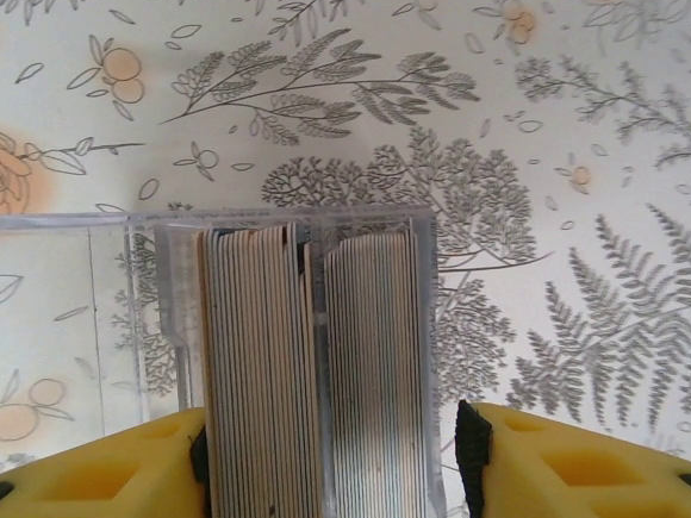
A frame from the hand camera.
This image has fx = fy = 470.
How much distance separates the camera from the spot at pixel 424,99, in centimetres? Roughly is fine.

17

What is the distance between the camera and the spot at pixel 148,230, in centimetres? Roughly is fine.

14

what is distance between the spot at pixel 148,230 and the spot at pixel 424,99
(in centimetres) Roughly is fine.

11

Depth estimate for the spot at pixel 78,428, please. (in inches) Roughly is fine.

5

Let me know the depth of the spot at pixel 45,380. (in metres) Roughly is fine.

0.13

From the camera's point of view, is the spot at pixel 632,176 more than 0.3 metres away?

No

